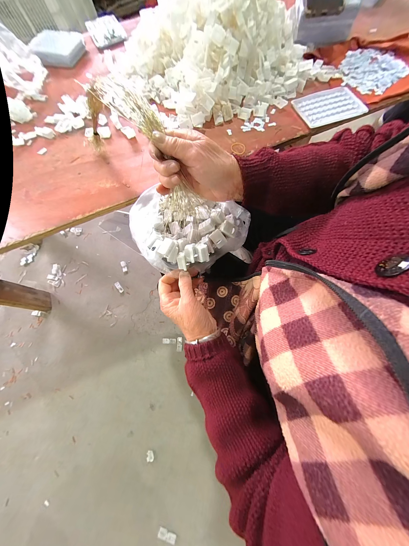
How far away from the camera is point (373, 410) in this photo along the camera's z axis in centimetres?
8.8

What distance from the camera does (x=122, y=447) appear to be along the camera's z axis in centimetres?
66.3

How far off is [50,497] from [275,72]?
4.716 ft

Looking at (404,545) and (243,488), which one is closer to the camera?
(404,545)

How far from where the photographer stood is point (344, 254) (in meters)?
0.175

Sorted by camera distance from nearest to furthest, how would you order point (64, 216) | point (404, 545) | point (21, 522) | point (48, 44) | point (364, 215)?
point (404, 545), point (364, 215), point (64, 216), point (48, 44), point (21, 522)

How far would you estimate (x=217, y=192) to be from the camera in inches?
9.93

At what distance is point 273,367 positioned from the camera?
13.6 cm

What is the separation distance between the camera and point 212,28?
1.144 ft

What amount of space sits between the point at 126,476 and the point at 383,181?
1007mm

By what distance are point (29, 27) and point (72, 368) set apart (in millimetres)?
2051

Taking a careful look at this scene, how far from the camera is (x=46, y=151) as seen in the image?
1.384 ft

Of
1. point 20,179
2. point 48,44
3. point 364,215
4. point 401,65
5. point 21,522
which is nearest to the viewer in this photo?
point 364,215

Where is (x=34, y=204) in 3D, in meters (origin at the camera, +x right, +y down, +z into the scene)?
(-0.336, -0.135, 0.365)

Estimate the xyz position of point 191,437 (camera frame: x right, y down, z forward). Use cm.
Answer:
(-4.5, 57.9, 64.8)

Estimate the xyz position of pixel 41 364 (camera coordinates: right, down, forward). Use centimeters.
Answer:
(-70.0, 39.0, 79.0)

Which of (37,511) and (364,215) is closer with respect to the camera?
(364,215)

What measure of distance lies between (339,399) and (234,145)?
0.438 meters

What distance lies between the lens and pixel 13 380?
2.511ft

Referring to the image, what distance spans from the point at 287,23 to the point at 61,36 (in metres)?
0.641

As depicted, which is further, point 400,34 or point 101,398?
point 101,398

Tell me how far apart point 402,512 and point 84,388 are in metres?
0.938

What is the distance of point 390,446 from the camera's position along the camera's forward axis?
0.080m
